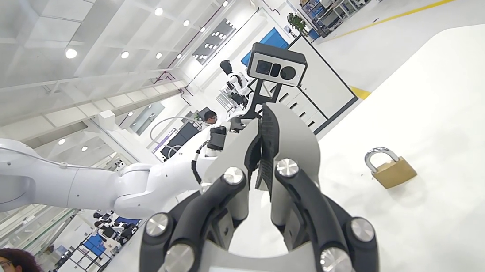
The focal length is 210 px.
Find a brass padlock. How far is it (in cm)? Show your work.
Position in the image: (395, 172)
Edges: (376, 179), (398, 157)
Size in the image = sqrt((398 - 376)^2 + (179 - 157)^2) = 31 px
Real size: about 4.1 cm
Distance = focal length * real size / size in the image = 210 * 4.1 / 31 = 27.8 cm
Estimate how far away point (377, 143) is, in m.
0.36
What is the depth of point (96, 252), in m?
3.84
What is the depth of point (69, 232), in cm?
396.0
